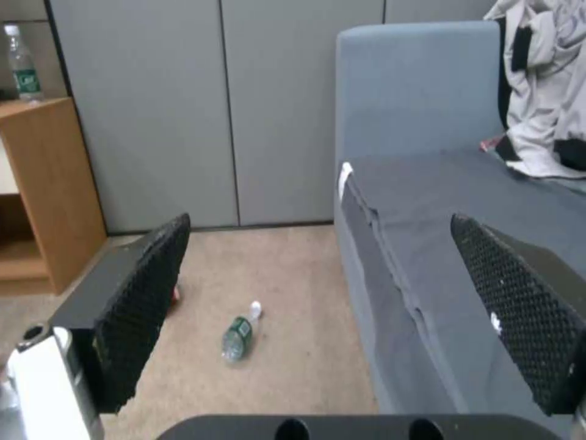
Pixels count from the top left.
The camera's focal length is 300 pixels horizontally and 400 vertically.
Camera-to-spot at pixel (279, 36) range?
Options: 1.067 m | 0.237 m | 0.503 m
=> 1.067 m
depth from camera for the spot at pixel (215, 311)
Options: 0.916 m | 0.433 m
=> 0.916 m
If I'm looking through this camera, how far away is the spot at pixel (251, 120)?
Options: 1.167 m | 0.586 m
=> 1.167 m
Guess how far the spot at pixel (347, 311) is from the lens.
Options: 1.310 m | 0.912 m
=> 0.912 m
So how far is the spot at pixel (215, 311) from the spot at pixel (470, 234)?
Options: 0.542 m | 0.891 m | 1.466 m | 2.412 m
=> 0.891 m
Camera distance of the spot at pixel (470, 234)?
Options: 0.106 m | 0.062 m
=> 0.106 m
